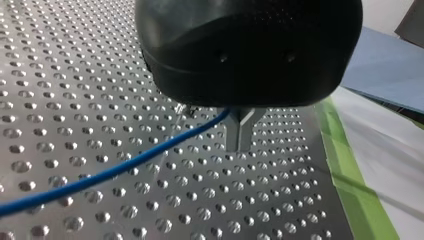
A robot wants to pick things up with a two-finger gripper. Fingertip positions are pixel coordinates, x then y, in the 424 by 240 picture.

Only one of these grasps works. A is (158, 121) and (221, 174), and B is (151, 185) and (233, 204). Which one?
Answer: A

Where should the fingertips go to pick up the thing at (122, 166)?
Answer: [[176, 148], [202, 169]]

